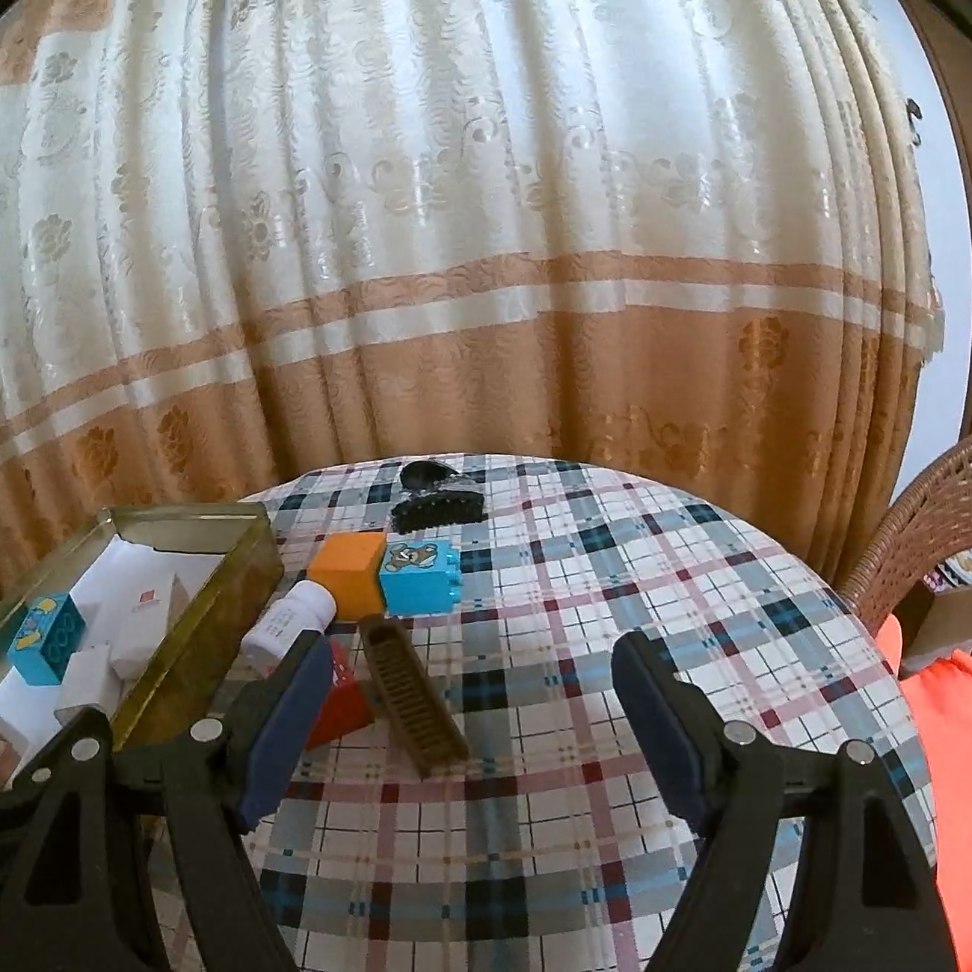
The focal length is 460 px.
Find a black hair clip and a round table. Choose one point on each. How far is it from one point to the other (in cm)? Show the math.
Black hair clip: at (436, 509), depth ≈ 33.6 cm
Round table: at (690, 584), depth ≈ 24.1 cm
Gap across the image ≈ 15.7 cm
Depth gap = 33.6 - 24.1 = 9.5 cm
Straight-line distance = √(gap across the image² + depth gap²) = √(15.7² + 9.5²) = 18.4 cm
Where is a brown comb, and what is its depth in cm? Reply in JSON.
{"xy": [417, 692], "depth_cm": 19.7}
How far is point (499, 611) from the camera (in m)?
0.257
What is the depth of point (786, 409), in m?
0.514
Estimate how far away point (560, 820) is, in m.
0.143
